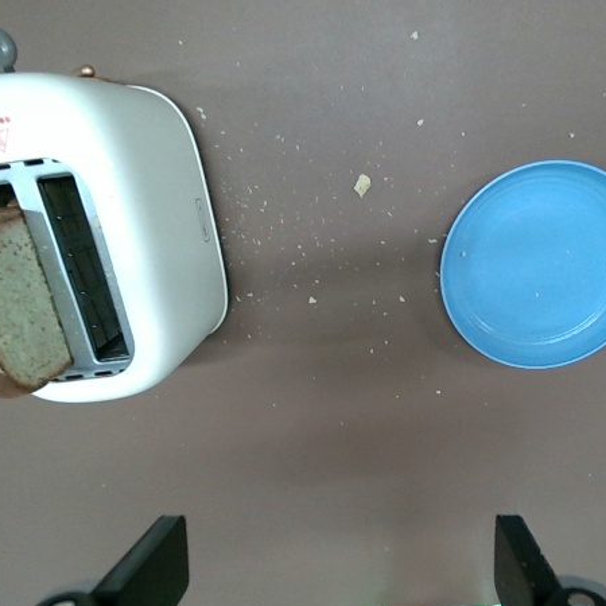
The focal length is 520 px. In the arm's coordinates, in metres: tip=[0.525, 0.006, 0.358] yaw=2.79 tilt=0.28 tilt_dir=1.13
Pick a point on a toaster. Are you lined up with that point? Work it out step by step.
Toaster: at (97, 160)
Where the gripper would land: (373, 257)
Gap right in the picture ≈ -0.167 m
Gap up in the picture ≈ 0.103 m
Picture right, in the arm's axes = (cos(yaw), sin(yaw)) = (cos(2.79), sin(2.79)) = (-0.939, 0.344)
Picture up, in the arm's axes = (-sin(yaw), cos(yaw)) = (-0.344, -0.939)
Move = gap right * picture right + gap up * picture up = -0.167 * (-0.939, 0.344) + 0.103 * (-0.344, -0.939) = (0.121, -0.154) m
New position = tip + move = (0.525, 0.006) + (0.121, -0.154) = (0.646, -0.148) m
Length of the move = sqrt(0.121^2 + (-0.154)^2) = 0.196 m
Lined up (within 0.02 m)? 0.196 >= 0.02, so no
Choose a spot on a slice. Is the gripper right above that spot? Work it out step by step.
Slice: at (2, 329)
Where the gripper would land: (373, 257)
Gap right in the picture ≈ -0.213 m
Gap up in the picture ≈ 0.012 m (as if seen from straight overhead; perspective puts the point's pixel below the landing spot)
Picture right, in the arm's axes = (cos(yaw), sin(yaw)) = (cos(2.79), sin(2.79)) = (-0.939, 0.344)
Picture up, in the arm's axes = (-sin(yaw), cos(yaw)) = (-0.344, -0.939)
Move = gap right * picture right + gap up * picture up = -0.213 * (-0.939, 0.344) + 0.012 * (-0.344, -0.939) = (0.196, -0.085) m
New position = tip + move = (0.525, 0.006) + (0.196, -0.085) = (0.721, -0.079) m
Length of the move = sqrt(0.196^2 + (-0.085)^2) = 0.214 m
Lined up (within 0.02 m)? 0.214 >= 0.02, so no
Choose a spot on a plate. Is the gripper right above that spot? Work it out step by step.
Plate: at (547, 263)
Where the gripper would land: (373, 257)
Gap right in the picture ≈ 0.167 m
Gap up in the picture ≈ -0.008 m
Picture right, in the arm's axes = (cos(yaw), sin(yaw)) = (cos(2.79), sin(2.79)) = (-0.939, 0.344)
Picture up, in the arm's axes = (-sin(yaw), cos(yaw)) = (-0.344, -0.939)
Move = gap right * picture right + gap up * picture up = 0.167 * (-0.939, 0.344) + (-0.008) * (-0.344, -0.939) = (-0.154, 0.065) m
New position = tip + move = (0.525, 0.006) + (-0.154, 0.065) = (0.371, 0.071) m
Length of the move = sqrt((-0.154)^2 + 0.065^2) = 0.167 m
Lined up (within 0.02 m)? 0.167 >= 0.02, so no
